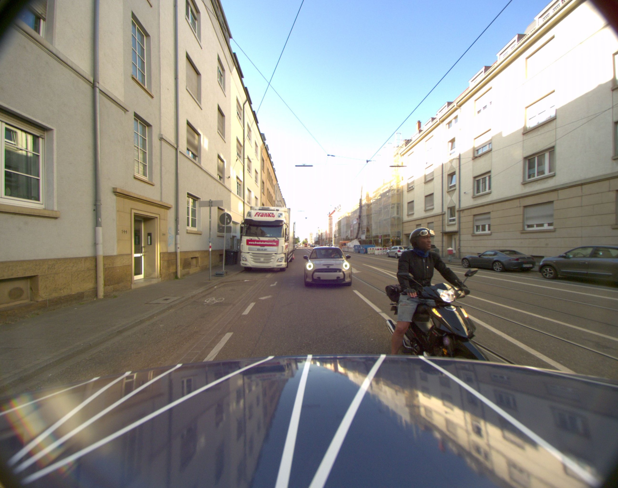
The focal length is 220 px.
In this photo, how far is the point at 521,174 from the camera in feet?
47.6

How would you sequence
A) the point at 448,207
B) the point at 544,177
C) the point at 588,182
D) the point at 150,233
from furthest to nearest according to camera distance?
the point at 448,207, the point at 544,177, the point at 588,182, the point at 150,233

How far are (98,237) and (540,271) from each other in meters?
16.7

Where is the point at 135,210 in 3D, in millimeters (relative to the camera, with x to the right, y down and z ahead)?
(-5561, -1124, 6891)

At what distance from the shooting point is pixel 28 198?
15.0ft

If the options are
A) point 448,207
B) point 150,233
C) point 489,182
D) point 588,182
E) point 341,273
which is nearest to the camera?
point 341,273

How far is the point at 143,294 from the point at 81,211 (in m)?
2.83

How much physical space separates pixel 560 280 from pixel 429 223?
15953 millimetres

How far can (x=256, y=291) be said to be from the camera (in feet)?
25.7

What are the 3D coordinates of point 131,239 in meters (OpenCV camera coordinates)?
(-5.56, -0.21, 6.73)

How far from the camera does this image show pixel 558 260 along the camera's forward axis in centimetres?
929

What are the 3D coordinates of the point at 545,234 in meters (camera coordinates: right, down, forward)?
(14.17, -0.71, 13.09)

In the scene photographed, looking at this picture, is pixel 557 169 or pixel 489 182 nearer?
pixel 557 169

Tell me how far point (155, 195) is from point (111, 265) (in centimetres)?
309

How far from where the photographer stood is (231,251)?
50.2 ft

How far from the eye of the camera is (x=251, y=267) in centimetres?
1142

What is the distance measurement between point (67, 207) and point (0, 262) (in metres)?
1.59

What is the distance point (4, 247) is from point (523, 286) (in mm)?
14471

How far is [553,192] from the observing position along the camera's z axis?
12592 mm

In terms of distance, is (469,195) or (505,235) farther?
(469,195)

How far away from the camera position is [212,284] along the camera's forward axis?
8.56 meters

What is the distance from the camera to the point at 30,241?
4232 mm

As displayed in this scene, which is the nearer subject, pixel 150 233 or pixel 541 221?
pixel 150 233
